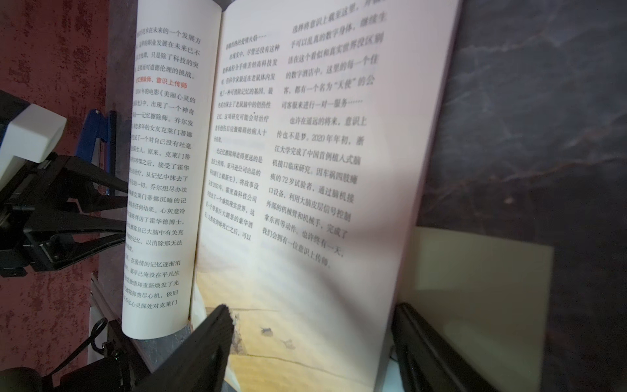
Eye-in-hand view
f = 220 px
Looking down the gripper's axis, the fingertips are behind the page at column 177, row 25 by 137 mm.
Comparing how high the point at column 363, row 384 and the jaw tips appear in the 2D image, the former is lower.
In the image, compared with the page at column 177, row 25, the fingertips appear lower.
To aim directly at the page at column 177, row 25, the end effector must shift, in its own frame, up.
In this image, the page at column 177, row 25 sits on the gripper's left.
